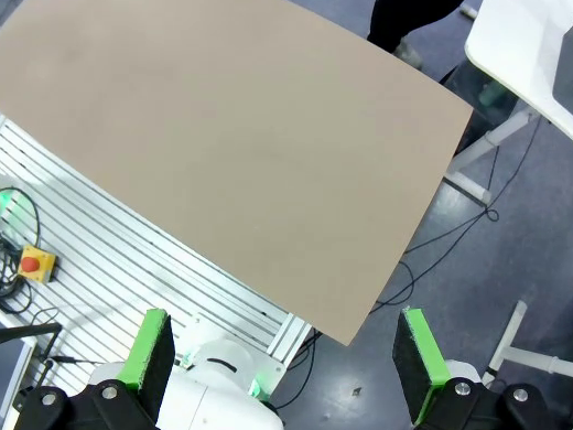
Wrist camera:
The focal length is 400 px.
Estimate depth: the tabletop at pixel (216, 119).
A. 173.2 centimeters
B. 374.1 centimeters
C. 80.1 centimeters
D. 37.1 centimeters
C
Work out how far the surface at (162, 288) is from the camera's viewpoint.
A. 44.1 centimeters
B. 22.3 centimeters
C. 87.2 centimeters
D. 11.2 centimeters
C
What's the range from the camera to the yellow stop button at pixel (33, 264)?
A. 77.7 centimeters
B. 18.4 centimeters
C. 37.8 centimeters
A
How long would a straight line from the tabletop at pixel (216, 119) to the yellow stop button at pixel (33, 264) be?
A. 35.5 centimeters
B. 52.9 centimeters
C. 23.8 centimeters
B
